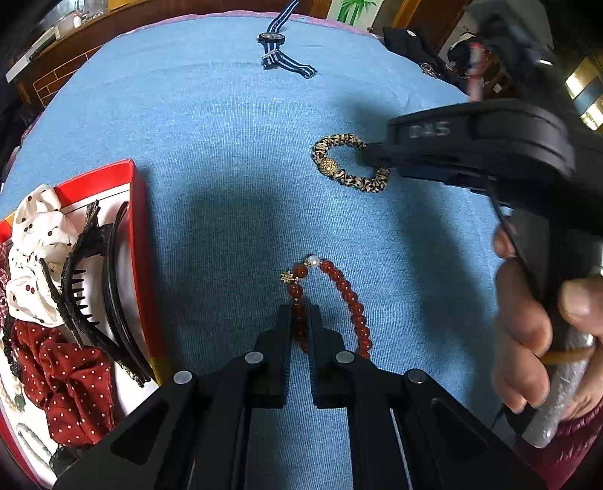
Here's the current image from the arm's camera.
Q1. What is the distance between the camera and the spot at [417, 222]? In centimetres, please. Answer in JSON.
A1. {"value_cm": 17.2}

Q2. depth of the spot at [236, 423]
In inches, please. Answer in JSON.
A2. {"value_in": 1.9}

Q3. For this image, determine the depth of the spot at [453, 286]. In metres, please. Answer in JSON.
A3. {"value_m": 0.160}

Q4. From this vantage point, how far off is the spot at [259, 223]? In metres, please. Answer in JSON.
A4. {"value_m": 0.143}

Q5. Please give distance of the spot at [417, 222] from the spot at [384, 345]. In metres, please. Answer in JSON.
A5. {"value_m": 0.101}

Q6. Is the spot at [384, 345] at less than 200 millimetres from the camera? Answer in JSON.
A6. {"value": true}

